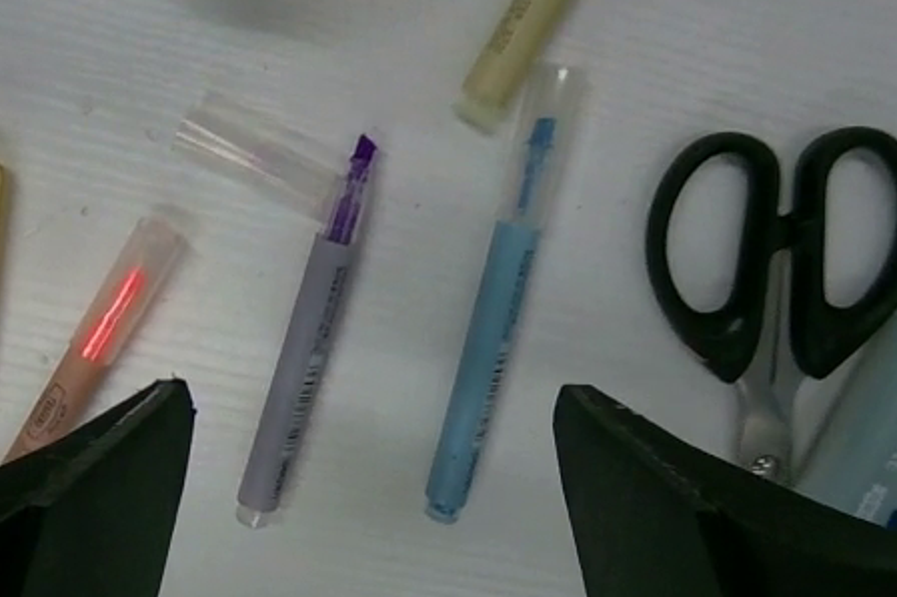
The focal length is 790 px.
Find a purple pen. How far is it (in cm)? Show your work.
Pixel: (307, 343)
Edges: (252, 525), (369, 140)
Size in pixels = √((369 − 252)² + (525 − 140)²) = 402 px
Physical size ≈ 11.0 cm
Depth = focal length × physical size / size in pixels = 790 × 11.0 / 402 = 21.6 cm
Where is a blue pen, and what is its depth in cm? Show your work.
Pixel: (551, 99)
Edges: (447, 521), (561, 67)
Size in pixels = √((561 − 447)² + (521 − 67)²) = 468 px
Physical size ≈ 11.7 cm
Depth = focal length × physical size / size in pixels = 790 × 11.7 / 468 = 19.8 cm
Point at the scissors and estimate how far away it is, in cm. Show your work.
Pixel: (779, 315)
Edges: (653, 201), (872, 334)
Size in pixels = √((872 − 653)² + (334 − 201)²) = 256 px
Physical size ≈ 6.3 cm
Depth = focal length × physical size / size in pixels = 790 × 6.3 / 256 = 19.4 cm
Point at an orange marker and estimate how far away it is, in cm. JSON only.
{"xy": [151, 253], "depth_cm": 19.9}
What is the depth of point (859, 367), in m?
0.20
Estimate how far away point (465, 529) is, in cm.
21.6
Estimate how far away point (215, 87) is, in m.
0.19
